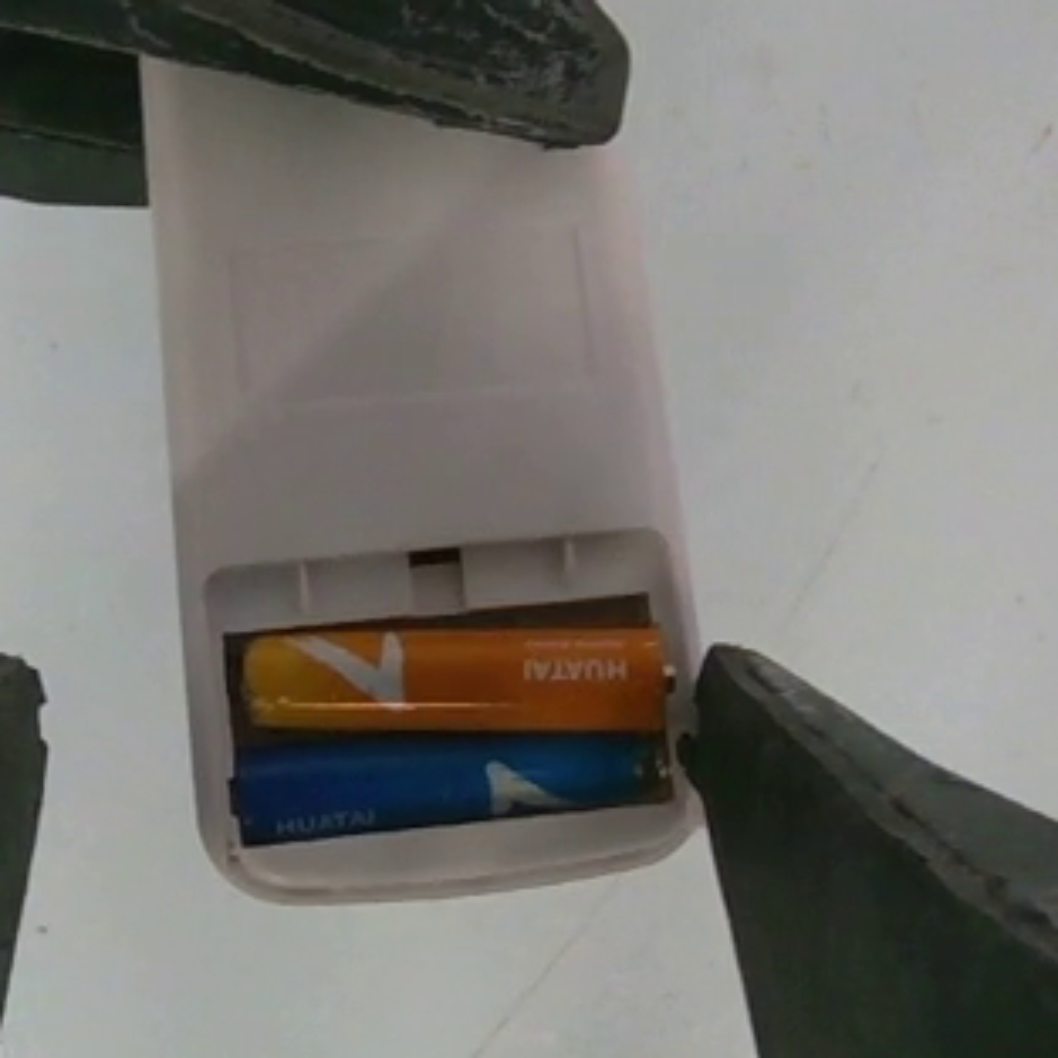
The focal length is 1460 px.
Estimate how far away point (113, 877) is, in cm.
43.6
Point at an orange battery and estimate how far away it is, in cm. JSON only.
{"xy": [376, 681], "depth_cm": 14.6}
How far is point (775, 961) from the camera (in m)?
0.12
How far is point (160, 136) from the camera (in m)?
0.16
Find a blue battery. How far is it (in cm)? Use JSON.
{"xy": [376, 782], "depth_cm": 14.4}
